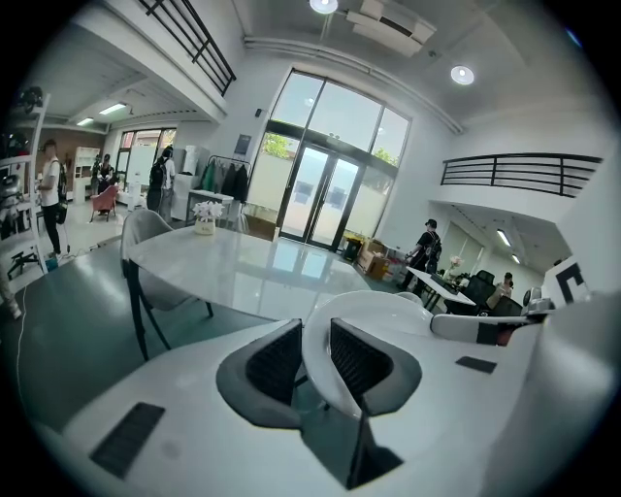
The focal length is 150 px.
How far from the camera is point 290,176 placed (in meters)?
3.19

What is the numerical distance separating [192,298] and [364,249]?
328.2 cm

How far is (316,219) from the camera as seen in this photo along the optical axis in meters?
3.58

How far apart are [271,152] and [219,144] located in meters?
1.19

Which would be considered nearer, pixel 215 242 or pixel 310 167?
pixel 215 242

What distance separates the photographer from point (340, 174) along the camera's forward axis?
10.900 feet

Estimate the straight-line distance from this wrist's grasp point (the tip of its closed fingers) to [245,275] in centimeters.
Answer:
50.3

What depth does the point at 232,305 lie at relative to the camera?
0.37 m

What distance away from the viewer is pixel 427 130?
9.169 feet

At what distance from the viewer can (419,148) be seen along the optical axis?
294.5 cm

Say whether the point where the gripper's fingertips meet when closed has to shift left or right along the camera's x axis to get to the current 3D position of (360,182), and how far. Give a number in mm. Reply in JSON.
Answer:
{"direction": "right", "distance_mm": 1169}

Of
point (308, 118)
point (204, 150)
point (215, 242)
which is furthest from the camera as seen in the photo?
point (308, 118)

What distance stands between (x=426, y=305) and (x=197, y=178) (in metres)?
4.67

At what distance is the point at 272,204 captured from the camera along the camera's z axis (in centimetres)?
335.3

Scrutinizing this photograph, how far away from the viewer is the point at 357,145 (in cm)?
310.5

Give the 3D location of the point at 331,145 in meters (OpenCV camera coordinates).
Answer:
(0.423, -2.438, 3.046)

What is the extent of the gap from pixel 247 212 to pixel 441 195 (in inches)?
199.17

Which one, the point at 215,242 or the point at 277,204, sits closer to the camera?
the point at 215,242

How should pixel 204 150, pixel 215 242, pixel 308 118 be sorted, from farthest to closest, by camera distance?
pixel 308 118 → pixel 204 150 → pixel 215 242

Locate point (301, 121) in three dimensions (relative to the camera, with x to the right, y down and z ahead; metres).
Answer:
(-0.287, -2.962, 2.809)

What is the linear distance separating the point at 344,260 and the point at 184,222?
3798 millimetres

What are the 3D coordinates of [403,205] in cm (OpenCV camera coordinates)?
(230.9, -109.9, 336.0)

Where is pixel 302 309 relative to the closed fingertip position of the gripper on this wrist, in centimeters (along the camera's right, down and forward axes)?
(-4.5, 15.0, 35.3)

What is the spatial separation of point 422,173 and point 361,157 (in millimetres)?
1756

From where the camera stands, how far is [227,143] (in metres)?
2.52

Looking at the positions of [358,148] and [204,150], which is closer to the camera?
[204,150]

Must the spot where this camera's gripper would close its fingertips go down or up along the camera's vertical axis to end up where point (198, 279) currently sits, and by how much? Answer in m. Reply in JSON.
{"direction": "down", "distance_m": 0.049}
